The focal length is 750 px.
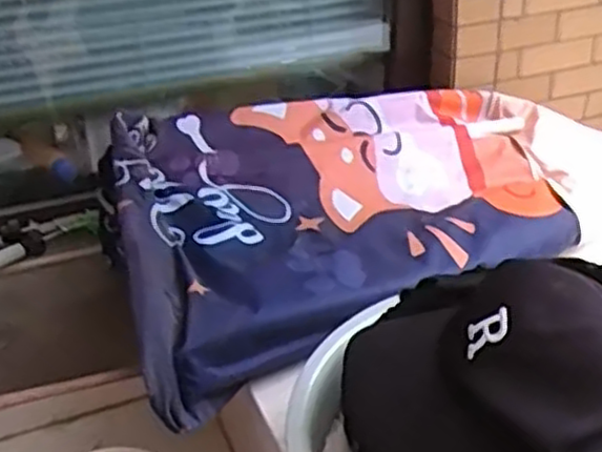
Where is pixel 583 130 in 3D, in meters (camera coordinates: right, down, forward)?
(0.464, -0.156, 1.215)

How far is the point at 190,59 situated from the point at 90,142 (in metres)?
0.44

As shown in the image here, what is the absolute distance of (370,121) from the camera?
111.5cm

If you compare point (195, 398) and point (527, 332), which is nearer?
point (527, 332)

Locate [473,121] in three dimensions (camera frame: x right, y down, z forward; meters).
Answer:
(0.264, -0.159, 1.145)

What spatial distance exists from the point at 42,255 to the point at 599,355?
88.0 cm

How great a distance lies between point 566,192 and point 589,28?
0.34 meters

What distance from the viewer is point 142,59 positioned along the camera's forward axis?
146.0cm

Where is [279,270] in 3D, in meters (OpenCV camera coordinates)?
(-0.024, 0.054, 0.907)

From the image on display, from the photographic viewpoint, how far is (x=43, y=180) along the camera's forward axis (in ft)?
4.35

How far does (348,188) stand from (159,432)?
53.9 cm

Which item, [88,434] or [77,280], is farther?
[88,434]

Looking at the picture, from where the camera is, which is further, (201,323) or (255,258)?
(255,258)

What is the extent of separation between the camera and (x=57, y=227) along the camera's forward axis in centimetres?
118.5

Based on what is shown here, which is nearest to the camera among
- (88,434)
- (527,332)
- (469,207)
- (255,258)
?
(527,332)

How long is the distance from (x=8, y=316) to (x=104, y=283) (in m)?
0.14

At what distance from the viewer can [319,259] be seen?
92.6cm

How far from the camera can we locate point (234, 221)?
0.96 metres

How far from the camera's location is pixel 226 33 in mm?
1651

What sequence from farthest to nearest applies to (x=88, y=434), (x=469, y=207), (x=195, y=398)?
(x=88, y=434), (x=469, y=207), (x=195, y=398)

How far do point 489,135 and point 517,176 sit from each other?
0.08 metres

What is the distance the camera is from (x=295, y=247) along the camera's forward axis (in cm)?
94.6

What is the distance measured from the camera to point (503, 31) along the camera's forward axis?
1.17m
